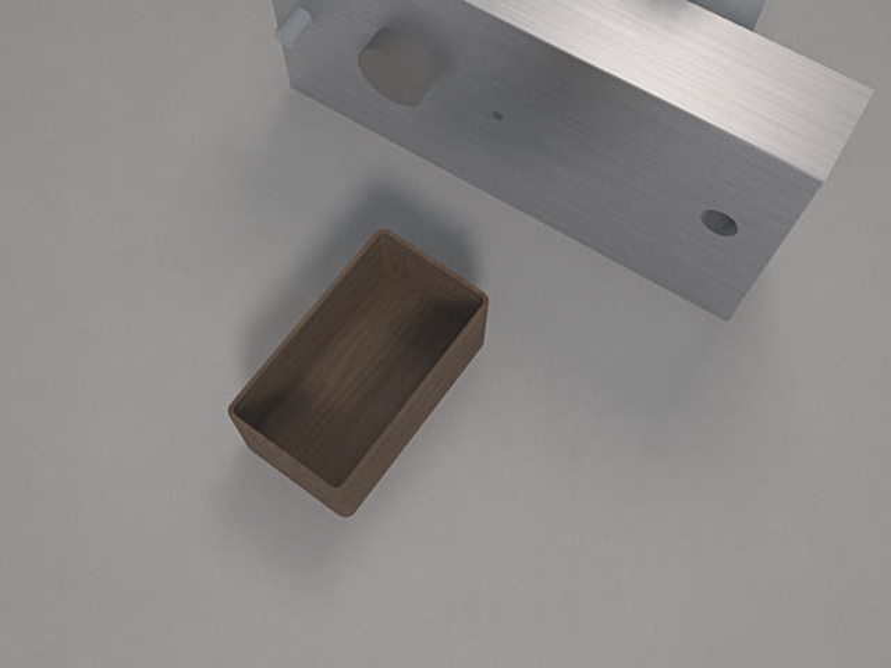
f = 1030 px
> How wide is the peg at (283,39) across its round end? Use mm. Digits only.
8
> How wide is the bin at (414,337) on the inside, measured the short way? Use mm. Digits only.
44
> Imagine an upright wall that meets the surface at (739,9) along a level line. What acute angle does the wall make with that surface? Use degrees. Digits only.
0
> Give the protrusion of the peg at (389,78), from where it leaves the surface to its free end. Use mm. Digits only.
10
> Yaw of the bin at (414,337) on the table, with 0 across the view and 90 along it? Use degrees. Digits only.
54
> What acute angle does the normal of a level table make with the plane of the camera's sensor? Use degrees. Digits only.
68
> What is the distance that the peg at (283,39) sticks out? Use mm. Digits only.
12
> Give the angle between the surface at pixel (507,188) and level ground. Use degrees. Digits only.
90
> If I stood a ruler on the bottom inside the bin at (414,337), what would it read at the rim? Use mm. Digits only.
35
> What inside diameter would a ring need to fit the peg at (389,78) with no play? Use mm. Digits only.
26
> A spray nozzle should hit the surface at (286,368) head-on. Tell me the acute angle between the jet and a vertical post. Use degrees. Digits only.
90
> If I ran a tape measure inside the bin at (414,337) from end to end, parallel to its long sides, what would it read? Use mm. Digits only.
81
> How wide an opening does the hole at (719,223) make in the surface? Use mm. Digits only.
13
